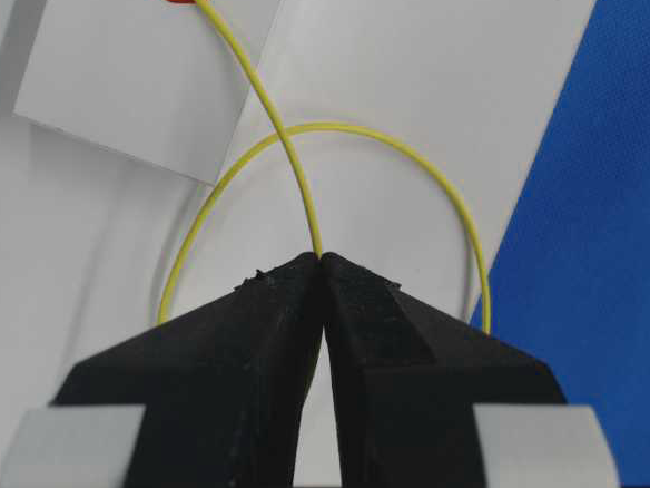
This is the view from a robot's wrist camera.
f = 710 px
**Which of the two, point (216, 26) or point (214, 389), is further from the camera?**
point (216, 26)

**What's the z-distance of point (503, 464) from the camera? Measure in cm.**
6.5

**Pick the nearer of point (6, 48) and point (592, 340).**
point (6, 48)

